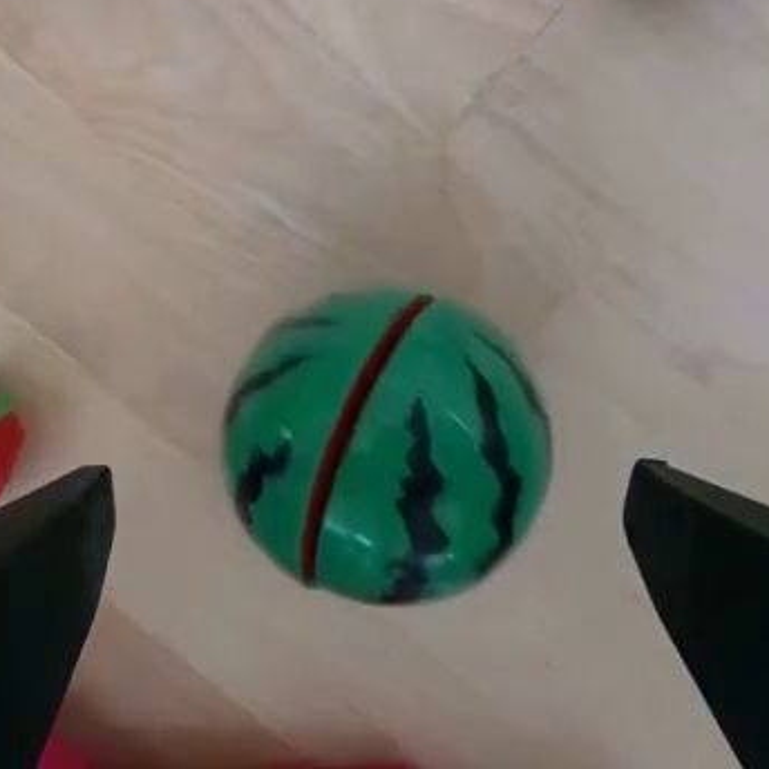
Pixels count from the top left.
The real width of the toy watermelon is roughly 59 mm.
The range from the camera to the toy watermelon is 120 mm.
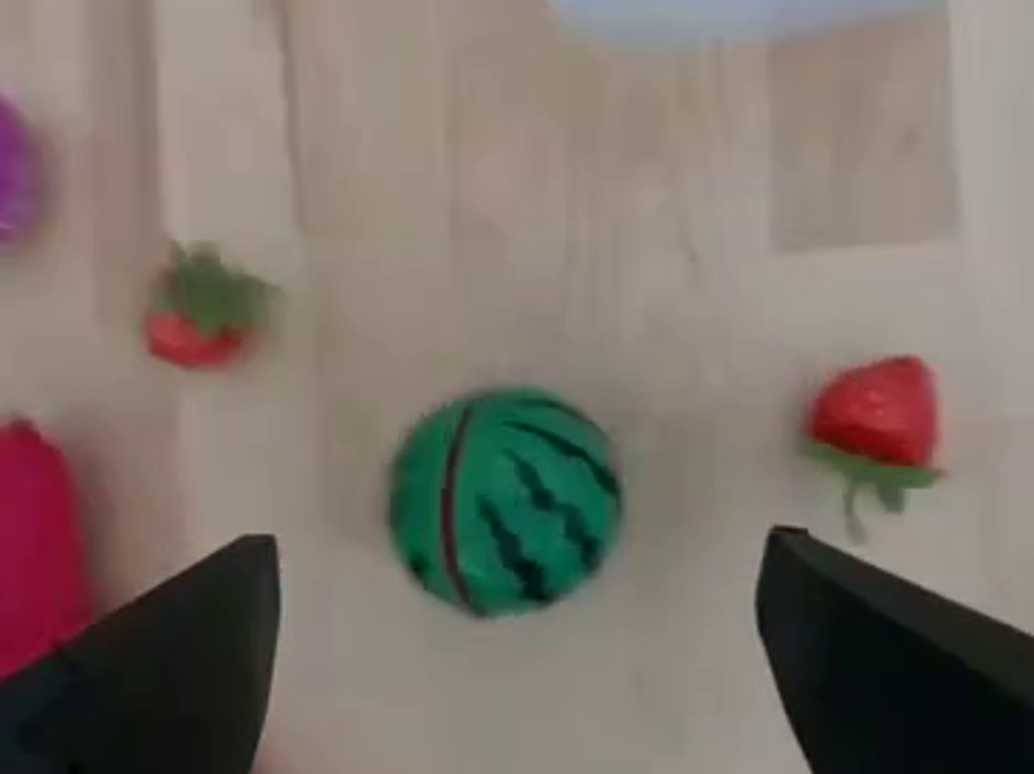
The real width of the green striped ball is roughly 59 mm.
The range from the camera to the green striped ball is 223 mm.
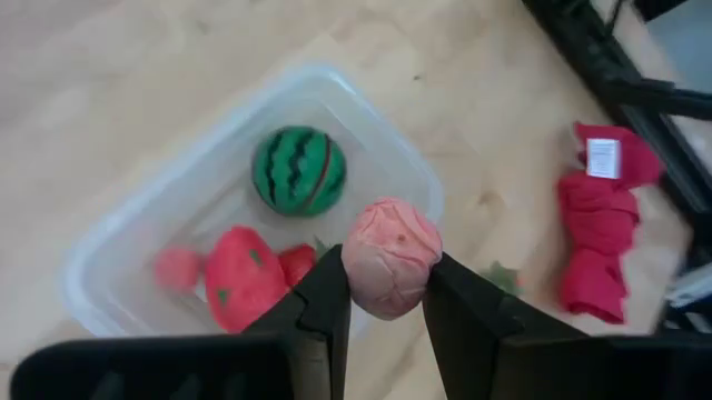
The range from the camera to the red strawberry is 202 mm.
